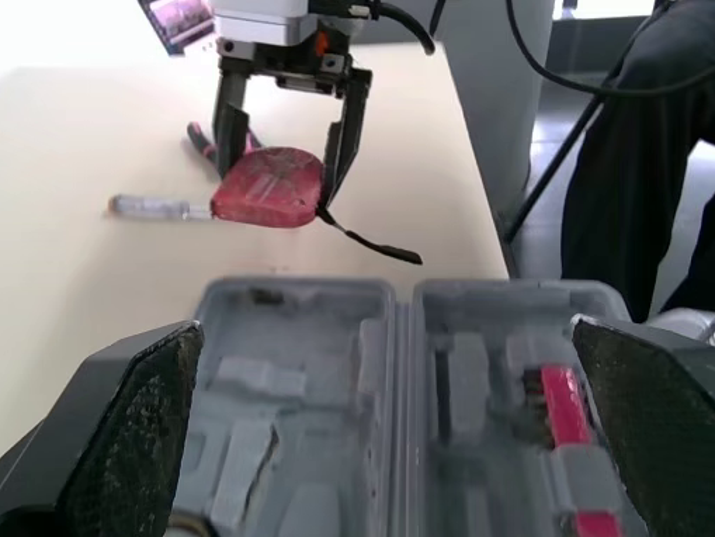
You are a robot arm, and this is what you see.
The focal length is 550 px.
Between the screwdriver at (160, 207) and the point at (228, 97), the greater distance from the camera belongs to the screwdriver at (160, 207).
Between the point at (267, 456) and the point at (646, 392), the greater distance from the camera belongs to the point at (267, 456).
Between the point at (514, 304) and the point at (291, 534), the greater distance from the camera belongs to the point at (514, 304).
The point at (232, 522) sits 23.5 cm from the camera.
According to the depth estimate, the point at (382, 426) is 26.1 cm from the camera.
